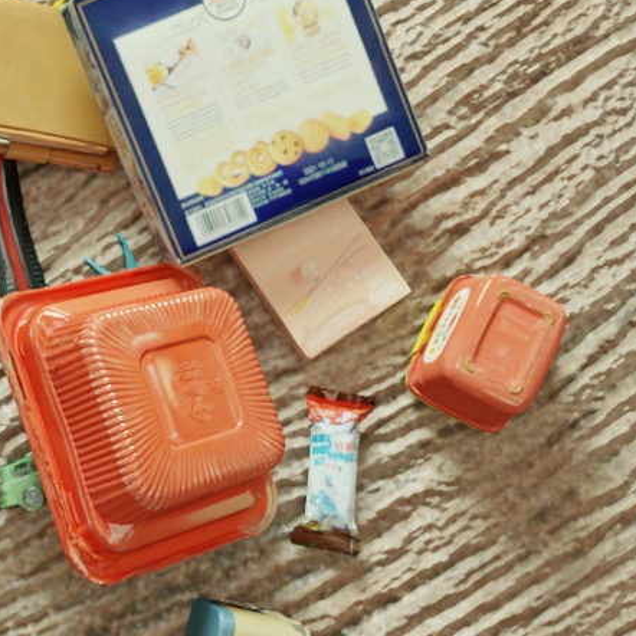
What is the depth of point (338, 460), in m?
0.842
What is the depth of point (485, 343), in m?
0.804
